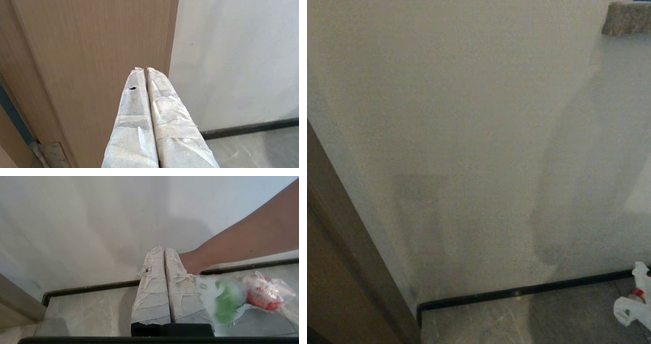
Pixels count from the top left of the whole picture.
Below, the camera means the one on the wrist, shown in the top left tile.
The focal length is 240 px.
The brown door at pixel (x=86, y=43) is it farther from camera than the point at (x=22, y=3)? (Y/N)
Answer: Y
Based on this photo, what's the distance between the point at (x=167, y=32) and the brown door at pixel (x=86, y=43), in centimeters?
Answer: about 10.9 centimeters
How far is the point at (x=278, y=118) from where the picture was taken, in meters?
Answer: about 0.909 meters
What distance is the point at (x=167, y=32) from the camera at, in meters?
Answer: about 0.329 meters
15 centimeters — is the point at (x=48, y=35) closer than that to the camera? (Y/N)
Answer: N
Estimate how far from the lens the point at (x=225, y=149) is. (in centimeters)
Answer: about 87.0 centimeters
